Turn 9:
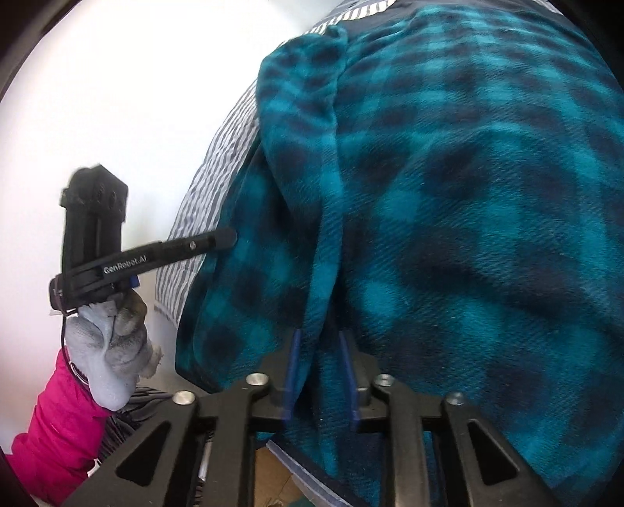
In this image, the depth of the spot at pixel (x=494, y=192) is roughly 0.09 metres.
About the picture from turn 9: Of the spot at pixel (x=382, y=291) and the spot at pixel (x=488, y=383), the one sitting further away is the spot at pixel (x=382, y=291).
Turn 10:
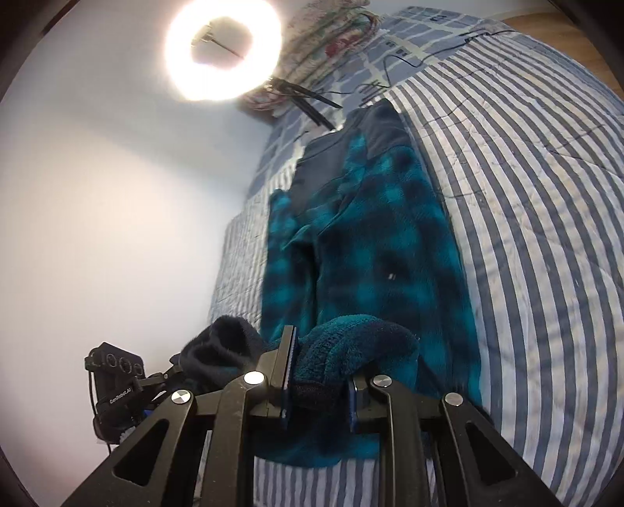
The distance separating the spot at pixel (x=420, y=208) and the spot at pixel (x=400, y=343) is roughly 0.16 metres.
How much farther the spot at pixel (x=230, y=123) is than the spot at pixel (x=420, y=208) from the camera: 0.65 metres.
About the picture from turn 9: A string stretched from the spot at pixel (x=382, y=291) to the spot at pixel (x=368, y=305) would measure 0.01 metres.
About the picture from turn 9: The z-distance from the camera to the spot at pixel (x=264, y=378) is 0.08 metres.
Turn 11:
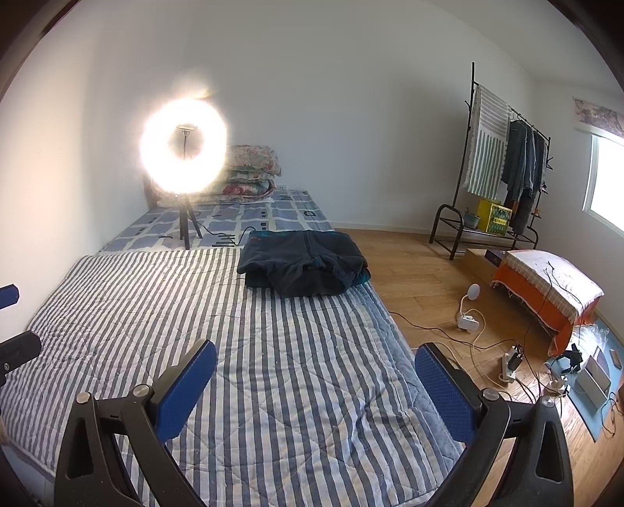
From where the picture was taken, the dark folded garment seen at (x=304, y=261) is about 0.57 metres away.
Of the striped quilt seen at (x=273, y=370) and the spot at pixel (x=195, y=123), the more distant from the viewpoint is the spot at pixel (x=195, y=123).
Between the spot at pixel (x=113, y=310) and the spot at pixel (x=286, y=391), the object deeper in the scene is the spot at pixel (x=113, y=310).
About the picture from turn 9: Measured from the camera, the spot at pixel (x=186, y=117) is 0.41 metres away.
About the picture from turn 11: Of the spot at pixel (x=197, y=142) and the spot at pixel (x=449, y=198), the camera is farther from the spot at pixel (x=449, y=198).
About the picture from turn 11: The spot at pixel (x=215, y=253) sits 0.70 metres from the camera.
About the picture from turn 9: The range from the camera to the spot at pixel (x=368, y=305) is 0.12 metres.
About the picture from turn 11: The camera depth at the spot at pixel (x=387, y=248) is 1.67 metres.
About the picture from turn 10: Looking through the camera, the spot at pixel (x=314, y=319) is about 0.28 metres away.
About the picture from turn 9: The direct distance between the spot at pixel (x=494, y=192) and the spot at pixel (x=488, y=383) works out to 0.09 metres.
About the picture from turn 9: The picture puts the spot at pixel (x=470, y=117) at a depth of 0.11 metres.
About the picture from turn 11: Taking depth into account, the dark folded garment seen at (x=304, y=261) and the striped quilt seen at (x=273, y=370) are 0.27 metres apart.
